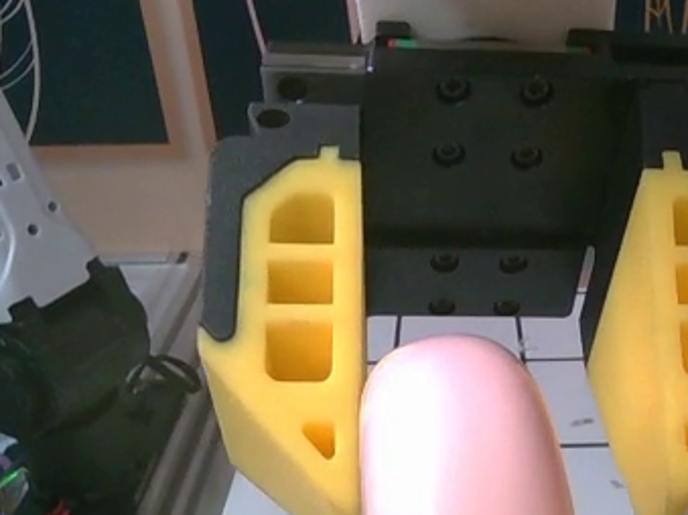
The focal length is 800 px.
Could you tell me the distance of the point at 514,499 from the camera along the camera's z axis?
2.77 inches

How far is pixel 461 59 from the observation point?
15.6cm

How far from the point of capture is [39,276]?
1.439ft

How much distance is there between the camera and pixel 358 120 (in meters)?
0.147

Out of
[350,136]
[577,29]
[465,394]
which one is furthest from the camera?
[577,29]

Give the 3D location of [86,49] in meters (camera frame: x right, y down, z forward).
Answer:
(-0.213, -0.173, 0.731)

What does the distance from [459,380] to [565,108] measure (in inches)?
3.51

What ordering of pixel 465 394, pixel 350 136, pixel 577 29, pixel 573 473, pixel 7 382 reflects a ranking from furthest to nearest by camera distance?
pixel 573 473
pixel 7 382
pixel 577 29
pixel 350 136
pixel 465 394

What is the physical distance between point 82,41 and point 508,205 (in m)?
0.638

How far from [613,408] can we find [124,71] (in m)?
0.664

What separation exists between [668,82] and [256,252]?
3.43 inches

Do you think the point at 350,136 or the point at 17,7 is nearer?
the point at 350,136

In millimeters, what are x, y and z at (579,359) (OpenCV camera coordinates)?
(183, 79, 603)

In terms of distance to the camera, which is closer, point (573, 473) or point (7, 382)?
point (7, 382)

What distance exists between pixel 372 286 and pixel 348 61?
5.0cm

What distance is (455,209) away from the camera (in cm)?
16.8

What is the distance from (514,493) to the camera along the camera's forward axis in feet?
0.232

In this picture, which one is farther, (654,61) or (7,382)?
(7,382)

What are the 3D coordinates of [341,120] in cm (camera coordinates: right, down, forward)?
(0.0, -2.4, 14.8)

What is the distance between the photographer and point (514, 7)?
0.534 ft

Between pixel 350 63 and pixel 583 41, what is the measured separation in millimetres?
49

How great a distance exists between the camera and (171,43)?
2.357 feet

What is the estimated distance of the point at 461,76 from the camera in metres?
0.153
